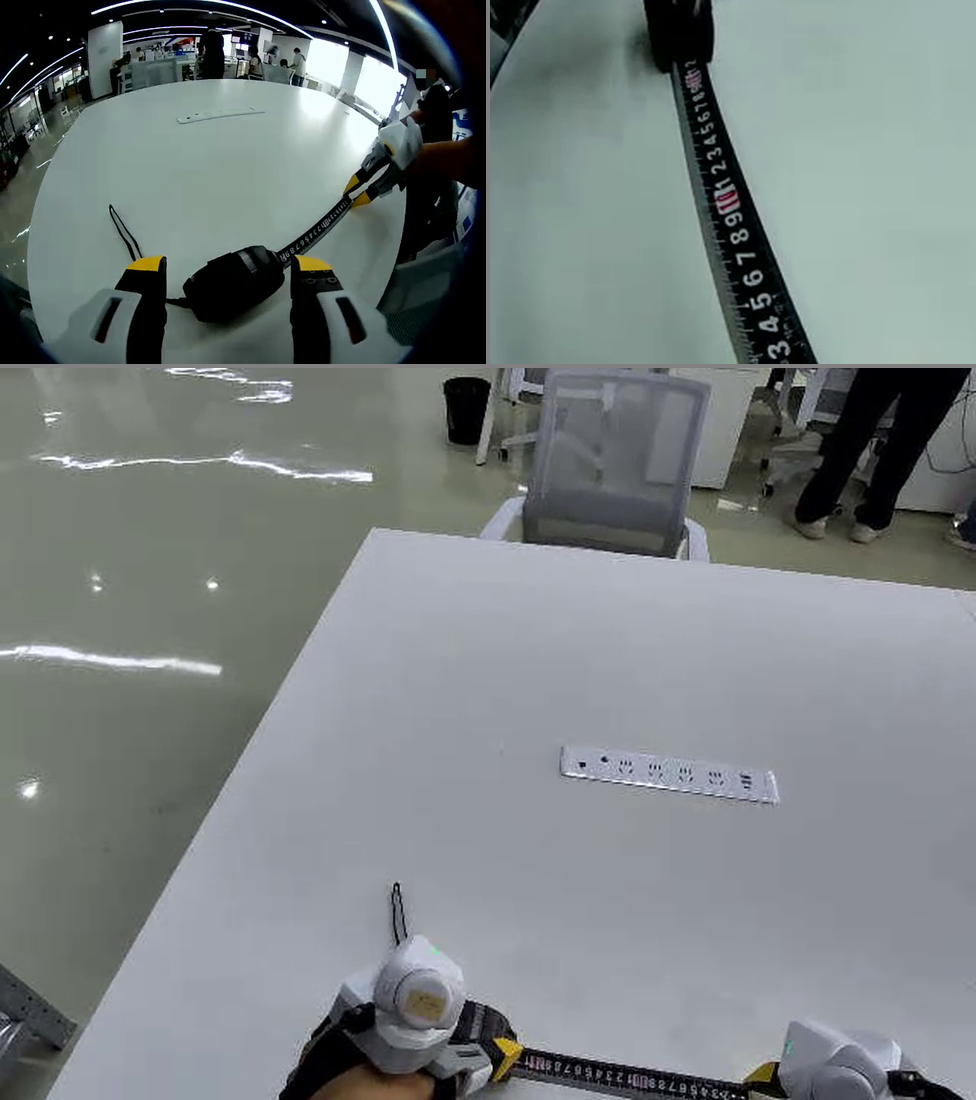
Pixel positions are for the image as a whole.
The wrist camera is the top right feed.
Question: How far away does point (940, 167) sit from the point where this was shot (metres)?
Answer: That's 0.18 m.

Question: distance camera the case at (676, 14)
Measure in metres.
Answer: The depth is 0.22 m.

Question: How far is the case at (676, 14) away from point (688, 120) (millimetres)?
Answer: Estimated: 78 mm.

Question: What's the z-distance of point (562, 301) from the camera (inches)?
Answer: Its depth is about 6 in.

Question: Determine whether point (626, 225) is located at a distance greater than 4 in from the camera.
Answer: yes

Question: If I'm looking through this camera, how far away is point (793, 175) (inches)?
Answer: I'd estimate 7 in.

